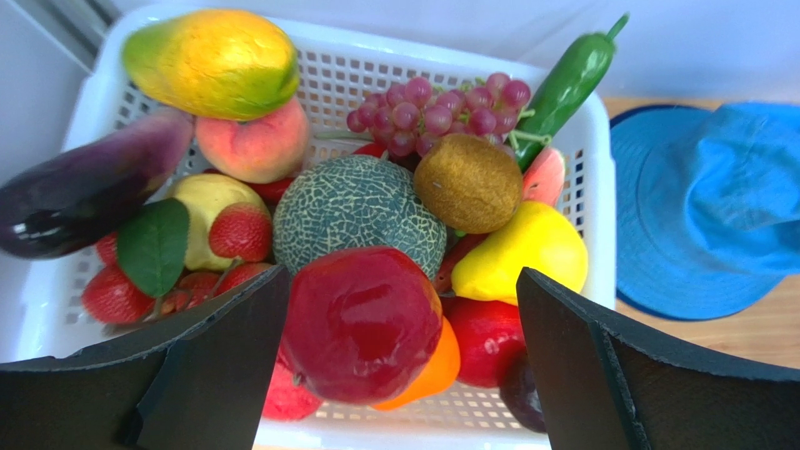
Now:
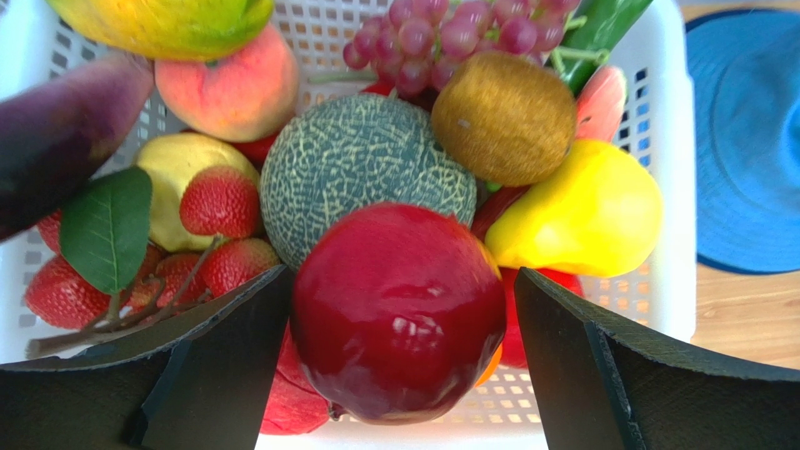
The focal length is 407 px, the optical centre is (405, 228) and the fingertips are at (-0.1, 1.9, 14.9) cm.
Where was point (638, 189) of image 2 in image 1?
[569, 243]
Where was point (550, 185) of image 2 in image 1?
[503, 235]
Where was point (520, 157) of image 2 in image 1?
[478, 212]
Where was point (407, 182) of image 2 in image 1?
[392, 225]
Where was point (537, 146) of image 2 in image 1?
[490, 205]
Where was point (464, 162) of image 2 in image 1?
[436, 213]
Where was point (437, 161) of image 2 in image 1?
[416, 211]
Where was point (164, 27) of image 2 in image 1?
[217, 98]
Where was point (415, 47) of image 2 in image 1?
[405, 122]
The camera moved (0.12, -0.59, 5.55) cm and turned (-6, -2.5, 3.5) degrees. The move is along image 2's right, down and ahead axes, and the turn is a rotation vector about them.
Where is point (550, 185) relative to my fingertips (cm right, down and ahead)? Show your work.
Same point in image 1: (503, 235)
Lens distortion: small
Without the rotation = (503, 235) rotated by (6, 2.5, -3.5) degrees = (521, 185)
Disparity in x = 521 - 550 = -29 px
Pixels from centre = 521 - 405 = 116 px
Depth = (focal length * move right - pixels from centre * move ahead) / disparity = (407 * 0.12 - 116 * 5.55) / (-29) = (48.84 - 643.8) / (-29) = -594.96 / (-29) = 20.5 cm
Right of the camera = (x - centre x) * depth / focal length = (550 - 405) * 20.5 / 407 = 7.3 cm
Down from the camera = (y - centre y) * depth / focal length = (185 - 228) * 20.5 / 407 = -2.2 cm
Offset = (right, down, depth) - fingertips = (7.3, -2.2, 20.5) - (-0.1, 1.9, 14.9) = (7.4, -4.1, 5.6) cm
Between the fingers? no
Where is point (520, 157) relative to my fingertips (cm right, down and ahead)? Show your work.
Same point in image 1: (478, 212)
Lens distortion: small
Without the rotation = (478, 212) rotated by (6, 2.5, -3.5) degrees = (495, 164)
Disparity in x = 495 - 520 = -25 px
Pixels from centre = 495 - 405 = 90 px
Depth = (focal length * move right - pixels from centre * move ahead) / disparity = (407 * 0.12 - 90 * 5.55) / (-25) = (48.84 - 499.5) / (-25) = -450.66 / (-25) = 18.0 cm
Right of the camera = (x - centre x) * depth / focal length = (520 - 405) * 18.0 / 407 = 5.1 cm
Down from the camera = (y - centre y) * depth / focal length = (157 - 228) * 18.0 / 407 = -3.1 cm
Offset = (right, down, depth) - fingertips = (5.1, -3.1, 18.0) - (-0.1, 1.9, 14.9) = (5.2, -5.0, 3.1) cm
Between the fingers? no
